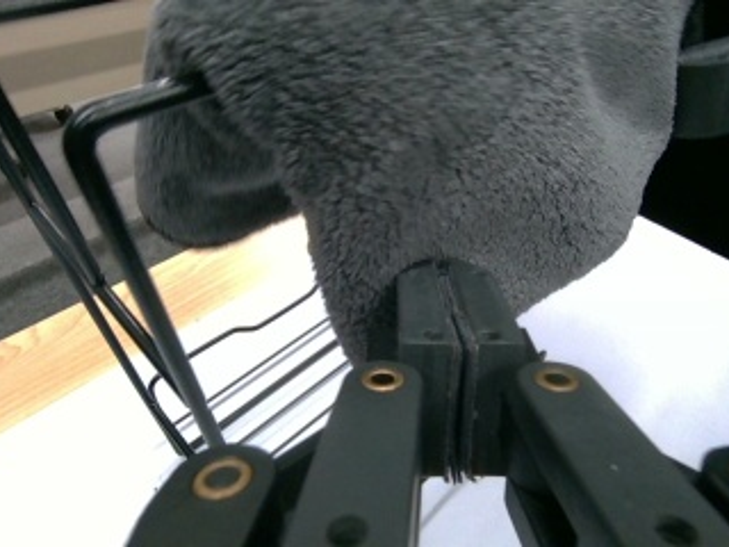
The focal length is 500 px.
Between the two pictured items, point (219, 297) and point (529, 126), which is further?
point (219, 297)

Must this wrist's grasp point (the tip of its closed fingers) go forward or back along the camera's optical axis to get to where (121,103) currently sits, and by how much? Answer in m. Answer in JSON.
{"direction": "back", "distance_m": 0.047}

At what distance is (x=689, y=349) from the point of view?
37.3 cm

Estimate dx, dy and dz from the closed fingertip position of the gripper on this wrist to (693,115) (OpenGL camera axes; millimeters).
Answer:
(87, 57, -35)

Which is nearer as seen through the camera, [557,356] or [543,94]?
[543,94]

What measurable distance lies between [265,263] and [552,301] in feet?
0.822

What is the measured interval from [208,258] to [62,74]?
1026 mm

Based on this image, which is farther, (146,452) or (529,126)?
(146,452)

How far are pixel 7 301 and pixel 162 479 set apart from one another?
1.153 meters

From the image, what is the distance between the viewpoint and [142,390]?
0.821 ft

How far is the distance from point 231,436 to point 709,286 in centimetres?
41.7

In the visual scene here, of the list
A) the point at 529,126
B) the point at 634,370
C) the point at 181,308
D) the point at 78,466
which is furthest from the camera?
the point at 181,308

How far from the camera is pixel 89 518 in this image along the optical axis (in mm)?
280

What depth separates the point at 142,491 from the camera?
0.956ft

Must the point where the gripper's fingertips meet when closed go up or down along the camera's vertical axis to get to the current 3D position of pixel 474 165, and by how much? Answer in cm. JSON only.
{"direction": "up", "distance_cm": 3.0}

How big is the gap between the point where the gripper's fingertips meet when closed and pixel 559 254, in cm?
3.8

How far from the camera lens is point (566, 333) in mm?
382

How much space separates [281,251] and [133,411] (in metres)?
0.185

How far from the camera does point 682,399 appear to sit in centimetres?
34.1

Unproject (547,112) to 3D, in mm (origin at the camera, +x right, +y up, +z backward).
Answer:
(41, 36, -108)

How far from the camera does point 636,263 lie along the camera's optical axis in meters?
0.443

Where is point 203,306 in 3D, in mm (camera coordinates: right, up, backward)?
(-129, -27, -406)

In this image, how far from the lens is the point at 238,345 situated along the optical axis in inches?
14.44

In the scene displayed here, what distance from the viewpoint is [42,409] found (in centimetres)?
34.4

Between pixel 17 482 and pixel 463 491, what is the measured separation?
260 mm

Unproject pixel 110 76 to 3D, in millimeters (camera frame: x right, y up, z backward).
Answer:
(-628, 489, -1254)

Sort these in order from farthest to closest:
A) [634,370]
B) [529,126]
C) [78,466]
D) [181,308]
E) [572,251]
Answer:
[181,308] > [634,370] > [78,466] > [572,251] > [529,126]
